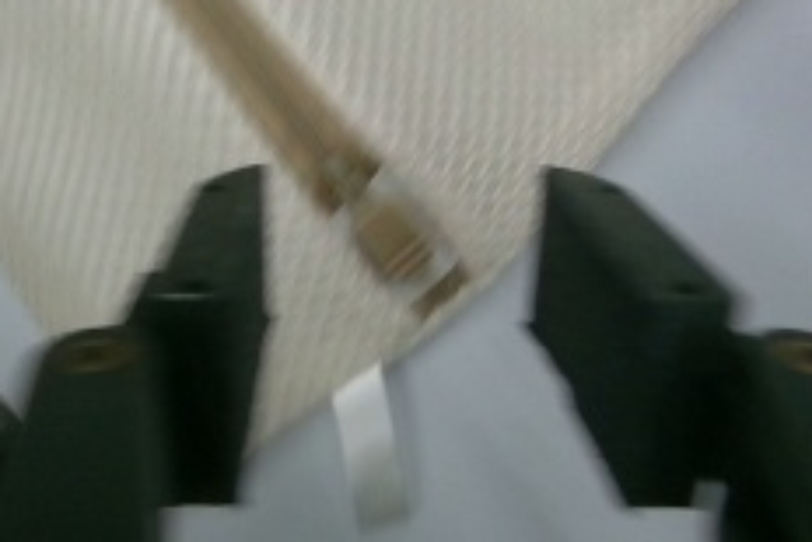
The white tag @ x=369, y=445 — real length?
2.8 cm
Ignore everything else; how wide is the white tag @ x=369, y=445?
1.1 cm
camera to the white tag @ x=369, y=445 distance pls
15.1 cm
